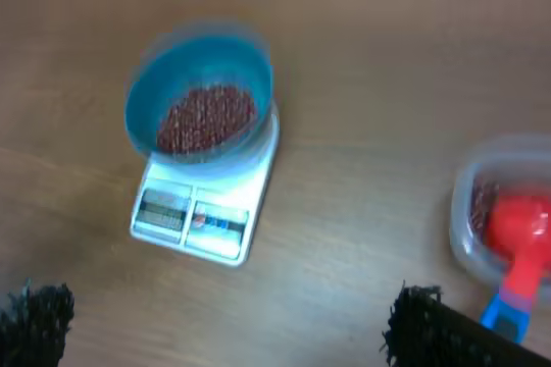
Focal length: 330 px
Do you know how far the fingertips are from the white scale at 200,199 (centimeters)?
30.4 cm

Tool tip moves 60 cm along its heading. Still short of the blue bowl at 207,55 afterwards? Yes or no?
No

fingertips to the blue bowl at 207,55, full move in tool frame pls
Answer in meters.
Left 0.036 m; up 0.045 m; forward 0.357 m

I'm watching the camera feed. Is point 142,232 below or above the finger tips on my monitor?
Above

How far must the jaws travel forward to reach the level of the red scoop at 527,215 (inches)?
6.6 in

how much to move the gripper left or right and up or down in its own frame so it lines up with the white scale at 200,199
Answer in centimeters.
Left 4.3 cm; down 11.2 cm

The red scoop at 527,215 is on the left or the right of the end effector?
Right

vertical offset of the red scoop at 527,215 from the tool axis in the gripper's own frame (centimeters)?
Down 6.8 cm

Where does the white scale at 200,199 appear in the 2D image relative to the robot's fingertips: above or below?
Above

